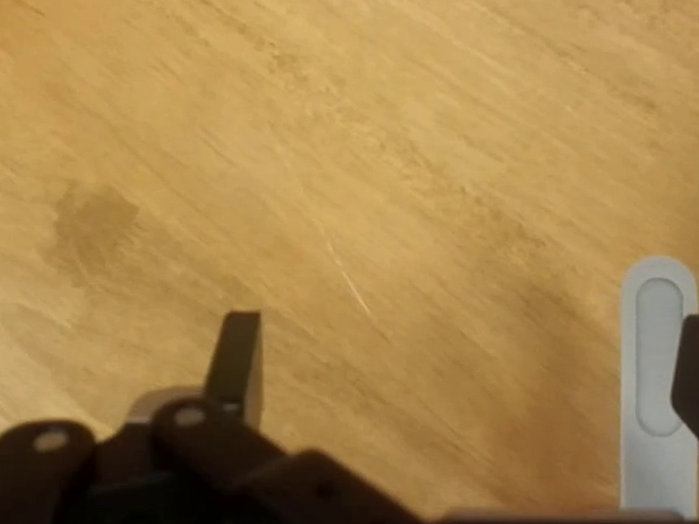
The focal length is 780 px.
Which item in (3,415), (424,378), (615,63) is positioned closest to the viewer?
(615,63)

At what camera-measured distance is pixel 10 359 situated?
0.961 feet

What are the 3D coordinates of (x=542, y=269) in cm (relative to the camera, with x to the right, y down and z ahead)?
(6.3, 0.3, 26.0)

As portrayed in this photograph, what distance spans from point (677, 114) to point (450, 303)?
3.68 inches

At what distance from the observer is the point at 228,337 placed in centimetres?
14.1

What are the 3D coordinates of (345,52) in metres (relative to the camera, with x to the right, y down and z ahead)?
(-0.002, -0.071, 0.261)

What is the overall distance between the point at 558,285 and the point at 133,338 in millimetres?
152

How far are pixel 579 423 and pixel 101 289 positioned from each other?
0.175 meters

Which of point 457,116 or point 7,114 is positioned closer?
point 457,116

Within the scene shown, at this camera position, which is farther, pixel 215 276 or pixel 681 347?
pixel 215 276

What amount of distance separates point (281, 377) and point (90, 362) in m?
0.073

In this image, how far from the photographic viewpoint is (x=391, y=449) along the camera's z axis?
27.4cm

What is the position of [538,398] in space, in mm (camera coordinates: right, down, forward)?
(63, 46, 265)

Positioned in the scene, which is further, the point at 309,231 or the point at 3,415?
the point at 3,415

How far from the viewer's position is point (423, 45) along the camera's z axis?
25.7 centimetres

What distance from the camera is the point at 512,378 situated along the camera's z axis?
265 mm

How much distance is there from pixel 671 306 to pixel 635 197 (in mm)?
60

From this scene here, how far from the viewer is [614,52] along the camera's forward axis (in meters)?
0.249

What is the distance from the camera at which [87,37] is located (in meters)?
0.274

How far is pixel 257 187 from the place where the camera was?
0.271 meters

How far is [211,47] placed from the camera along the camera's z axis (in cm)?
26.8

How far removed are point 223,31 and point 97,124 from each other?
0.057 meters

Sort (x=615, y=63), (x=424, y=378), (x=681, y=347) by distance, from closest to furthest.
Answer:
1. (x=681, y=347)
2. (x=615, y=63)
3. (x=424, y=378)
